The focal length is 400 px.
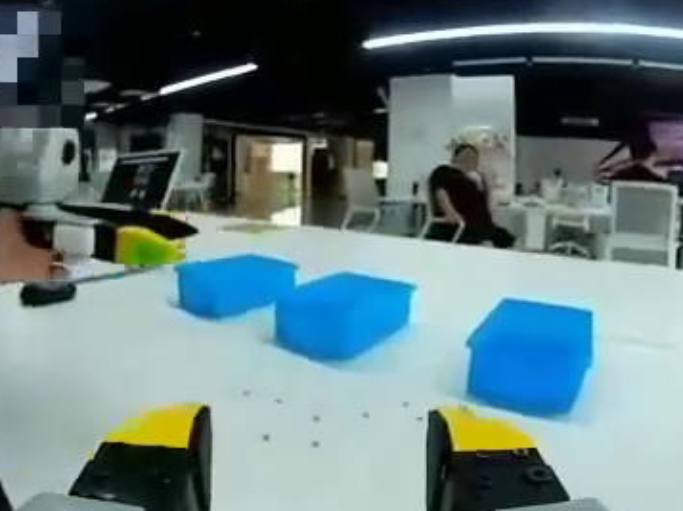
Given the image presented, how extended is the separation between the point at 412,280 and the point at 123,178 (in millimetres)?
713

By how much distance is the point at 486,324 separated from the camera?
0.403 m

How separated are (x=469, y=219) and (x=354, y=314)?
104.77 inches

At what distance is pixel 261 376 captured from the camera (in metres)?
0.387

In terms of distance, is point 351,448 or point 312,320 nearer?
point 351,448

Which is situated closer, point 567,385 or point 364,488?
point 364,488

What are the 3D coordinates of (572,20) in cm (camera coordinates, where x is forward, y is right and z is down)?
(256.1, 198.4, -190.0)

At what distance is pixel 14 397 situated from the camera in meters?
0.258

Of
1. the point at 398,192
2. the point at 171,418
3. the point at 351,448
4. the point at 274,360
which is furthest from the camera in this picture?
the point at 398,192

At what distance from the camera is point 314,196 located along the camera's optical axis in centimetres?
454.5

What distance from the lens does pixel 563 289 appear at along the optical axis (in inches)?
29.08

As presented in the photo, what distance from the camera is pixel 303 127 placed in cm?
448.7

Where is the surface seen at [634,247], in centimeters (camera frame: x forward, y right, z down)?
(194.2, 173.1, -0.6)

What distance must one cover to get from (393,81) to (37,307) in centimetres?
442.2

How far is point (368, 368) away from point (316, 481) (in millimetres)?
185

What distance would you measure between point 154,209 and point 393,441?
2.160ft

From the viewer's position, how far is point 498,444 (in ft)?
0.280

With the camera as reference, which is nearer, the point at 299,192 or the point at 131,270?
the point at 131,270

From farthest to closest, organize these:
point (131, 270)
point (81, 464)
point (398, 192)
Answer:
point (398, 192) → point (131, 270) → point (81, 464)

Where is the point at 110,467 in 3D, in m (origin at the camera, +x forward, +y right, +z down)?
(0.070, -0.049, 0.048)

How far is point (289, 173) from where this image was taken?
4.572 metres

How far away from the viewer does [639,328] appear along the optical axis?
0.507 metres

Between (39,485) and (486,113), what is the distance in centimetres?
442.8
